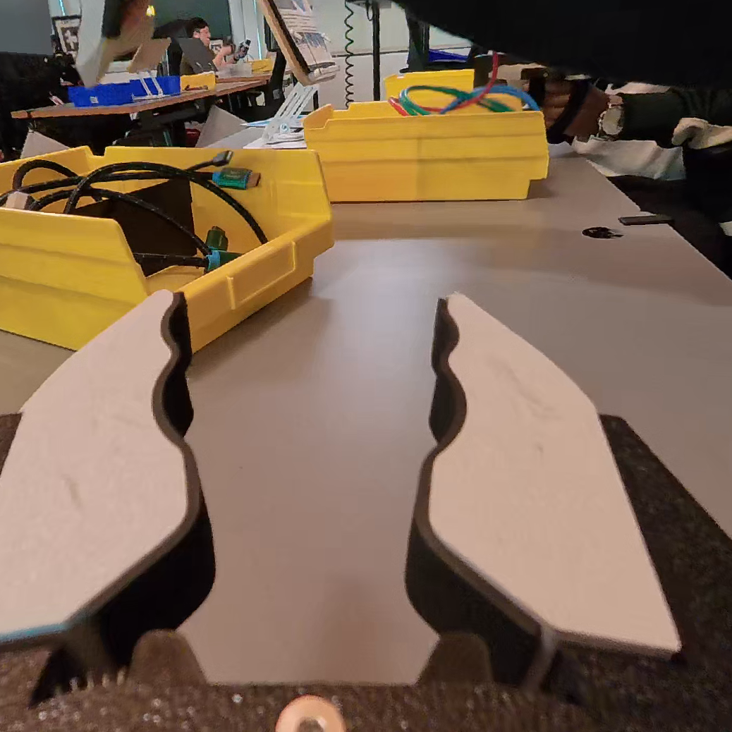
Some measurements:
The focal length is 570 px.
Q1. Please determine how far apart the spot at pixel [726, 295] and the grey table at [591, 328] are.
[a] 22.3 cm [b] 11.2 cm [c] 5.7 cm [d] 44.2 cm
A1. [b] 11.2 cm

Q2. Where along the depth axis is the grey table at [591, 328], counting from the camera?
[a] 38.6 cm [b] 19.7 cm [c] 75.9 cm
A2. [a] 38.6 cm

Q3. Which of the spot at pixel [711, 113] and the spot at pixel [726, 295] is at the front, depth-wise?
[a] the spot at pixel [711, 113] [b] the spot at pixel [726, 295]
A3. [b] the spot at pixel [726, 295]

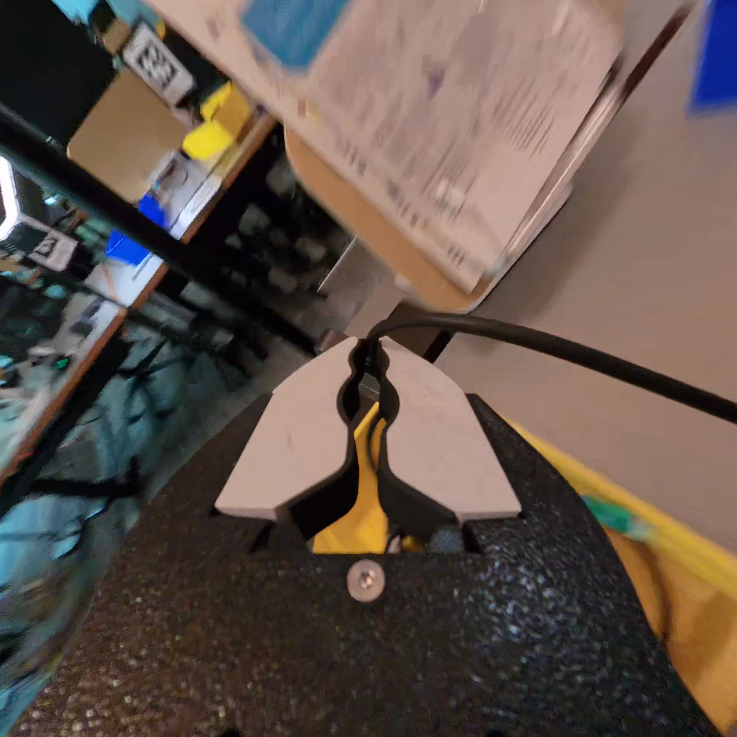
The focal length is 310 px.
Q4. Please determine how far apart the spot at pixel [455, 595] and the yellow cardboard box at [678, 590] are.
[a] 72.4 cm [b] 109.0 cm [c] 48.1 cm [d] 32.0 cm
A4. [d] 32.0 cm

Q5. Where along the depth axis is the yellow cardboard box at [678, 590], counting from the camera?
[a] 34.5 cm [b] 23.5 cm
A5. [b] 23.5 cm

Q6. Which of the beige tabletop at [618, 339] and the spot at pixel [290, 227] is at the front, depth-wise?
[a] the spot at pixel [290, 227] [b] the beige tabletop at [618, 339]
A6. [b] the beige tabletop at [618, 339]

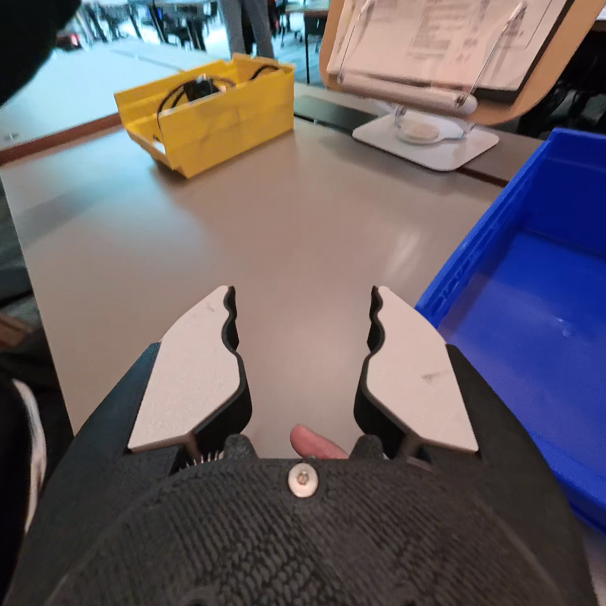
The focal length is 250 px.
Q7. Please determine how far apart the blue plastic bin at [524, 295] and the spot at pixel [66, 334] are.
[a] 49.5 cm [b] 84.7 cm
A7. [a] 49.5 cm

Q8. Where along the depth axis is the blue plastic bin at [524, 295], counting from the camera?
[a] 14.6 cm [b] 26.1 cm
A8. [b] 26.1 cm

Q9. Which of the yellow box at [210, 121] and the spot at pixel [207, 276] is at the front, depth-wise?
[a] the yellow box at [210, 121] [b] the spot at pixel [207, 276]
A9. [b] the spot at pixel [207, 276]

